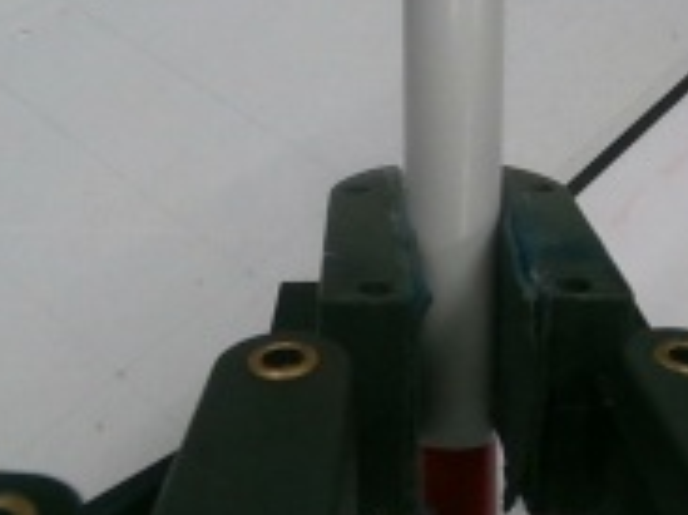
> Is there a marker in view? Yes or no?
yes
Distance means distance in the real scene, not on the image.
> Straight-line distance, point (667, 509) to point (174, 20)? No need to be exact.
The distance is about 18 cm.
